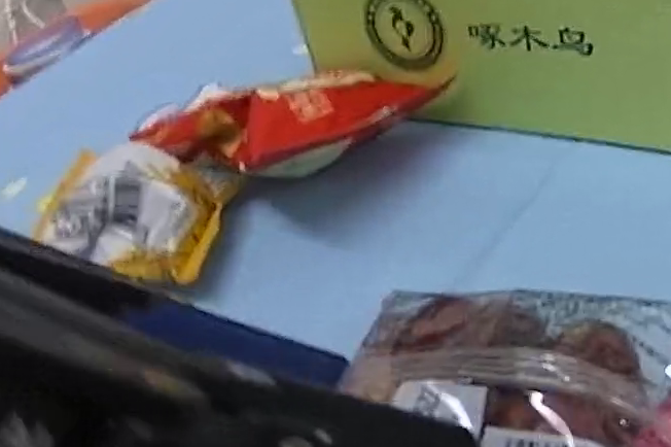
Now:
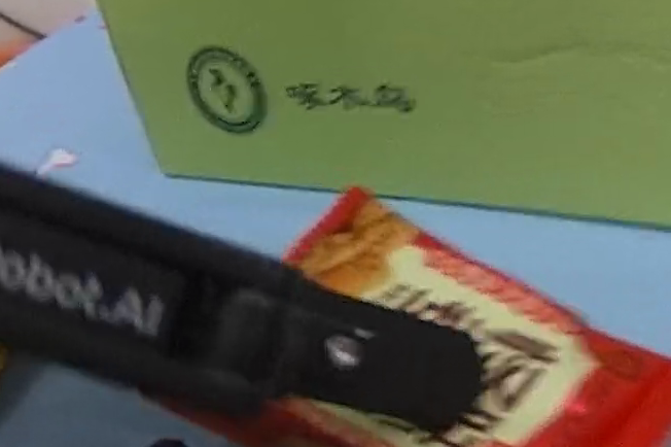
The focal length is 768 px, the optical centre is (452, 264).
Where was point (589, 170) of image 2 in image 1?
out of view
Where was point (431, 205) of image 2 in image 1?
[606, 147]
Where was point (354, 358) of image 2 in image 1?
moved
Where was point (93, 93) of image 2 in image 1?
[240, 35]
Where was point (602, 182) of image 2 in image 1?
out of view
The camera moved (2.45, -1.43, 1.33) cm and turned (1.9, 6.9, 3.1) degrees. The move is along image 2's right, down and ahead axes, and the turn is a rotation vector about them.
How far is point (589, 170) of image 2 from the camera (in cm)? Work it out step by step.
Match in image 1: out of view, so can't triangulate
Estimated depth ≈ 22.1 cm
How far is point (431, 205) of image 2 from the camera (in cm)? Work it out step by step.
Match in image 1: (606, 147)
Lens distortion: small
With the camera's turn undone = (606, 147) rotated by (-1.9, -6.9, -3.1) degrees = (505, 169)
Disparity in x = 505 - 431 = 74 px
Pixels from centre = 505 - 452 = 53 px
Depth = (focal length * move right - pixels from centre * move ahead) / disparity = (768 * 2.45 - 53 * 1.33) / 74 = (1881.6 - 70.49) / 74 = 1811.11 / 74 = 24.5 cm
